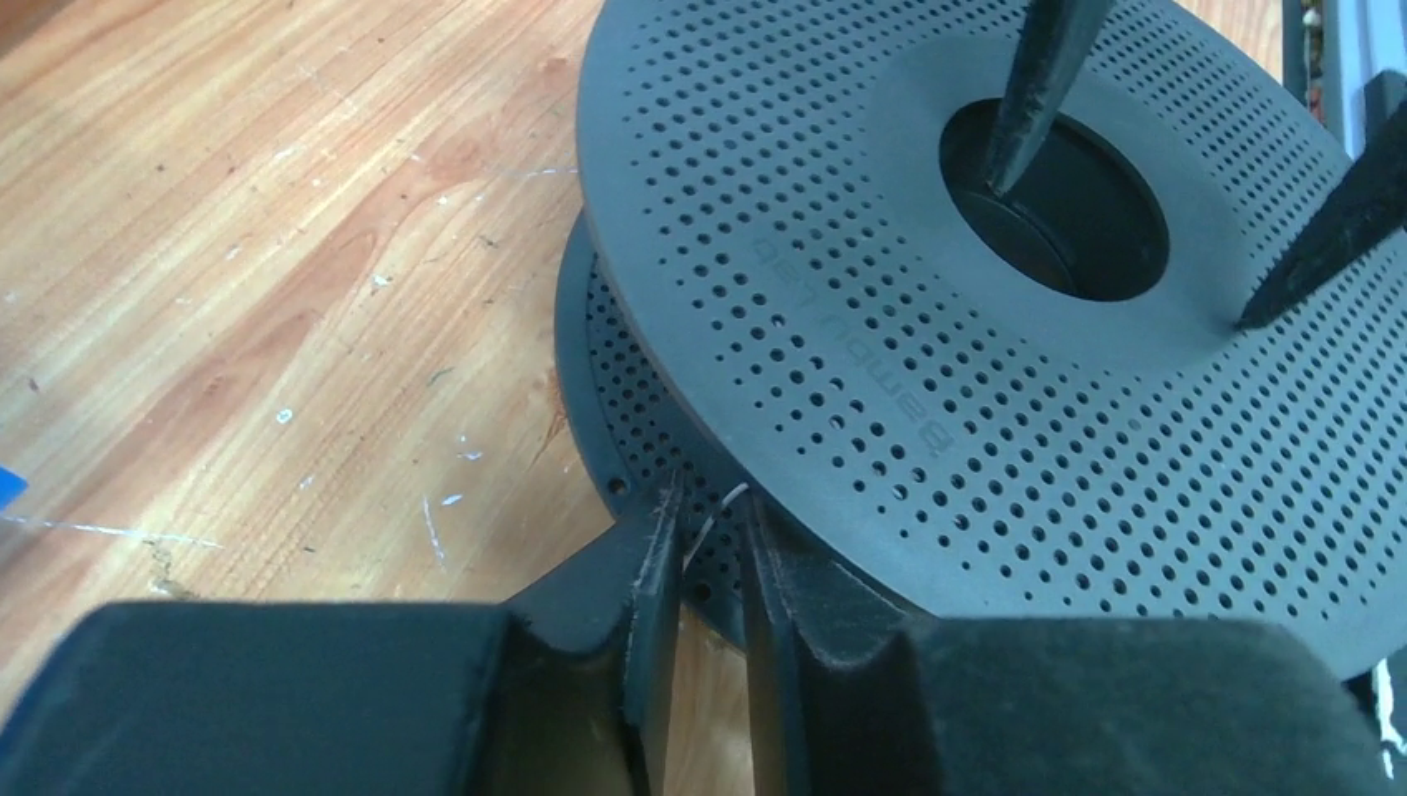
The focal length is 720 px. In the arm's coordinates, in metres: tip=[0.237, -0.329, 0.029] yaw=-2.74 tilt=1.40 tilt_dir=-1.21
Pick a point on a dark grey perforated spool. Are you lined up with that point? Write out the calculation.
Dark grey perforated spool: at (1052, 455)
Going straight down, the gripper lands at: (712, 494)
Gap right in the image ≈ 0.047 m
Gap up in the image ≈ -0.006 m, after correcting for the viewing angle (in raw pixels, the point is above the landing spot)
Image right, in the arm's axes = (cos(yaw), sin(yaw)) = (cos(-2.74), sin(-2.74)) = (-0.920, -0.391)
Image up, in the arm's axes = (-sin(yaw), cos(yaw)) = (0.391, -0.920)
Move = gap right × image right + gap up × image up = 0.047 × (-0.920, -0.391) + (-0.006) × (0.391, -0.920) = (-0.046, -0.013) m
Target = tip + move = (0.237, -0.329) + (-0.046, -0.013) = (0.191, -0.342) m
Length of the move = √((-0.046)² + (-0.013)²) = 0.048 m
Lined up (within 0.02 m)? 0.048 ≥ 0.02, so no
